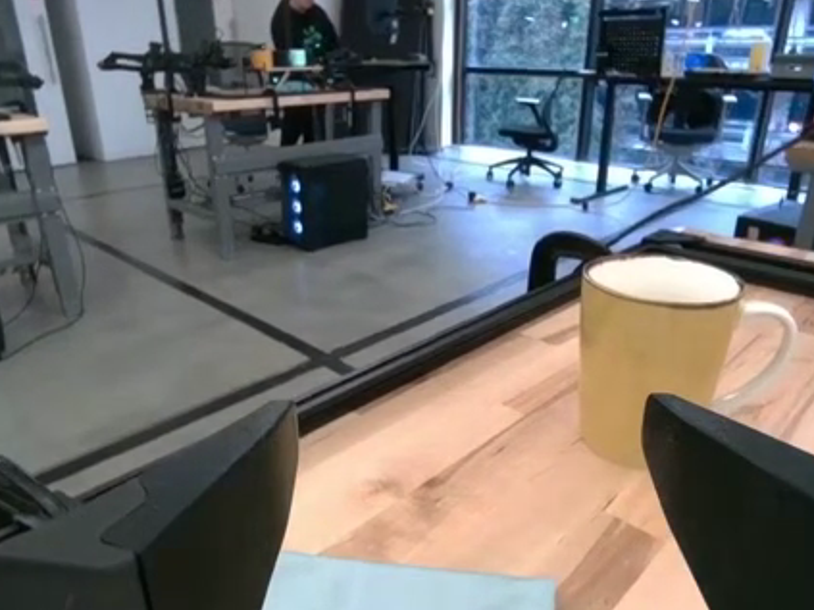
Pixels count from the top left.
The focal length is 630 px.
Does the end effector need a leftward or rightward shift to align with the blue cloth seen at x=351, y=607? left
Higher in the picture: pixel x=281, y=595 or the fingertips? the fingertips
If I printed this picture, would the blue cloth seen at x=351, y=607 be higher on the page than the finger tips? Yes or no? no
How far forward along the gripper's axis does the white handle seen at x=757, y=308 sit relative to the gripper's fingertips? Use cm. 26.3 cm
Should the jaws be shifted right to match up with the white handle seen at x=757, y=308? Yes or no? yes
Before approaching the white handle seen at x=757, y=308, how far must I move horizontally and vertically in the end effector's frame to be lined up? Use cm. right: 20.1 cm / down: 7.0 cm
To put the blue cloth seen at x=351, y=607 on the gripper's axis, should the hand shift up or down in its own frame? down
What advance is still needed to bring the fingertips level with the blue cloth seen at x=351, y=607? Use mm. 133 mm
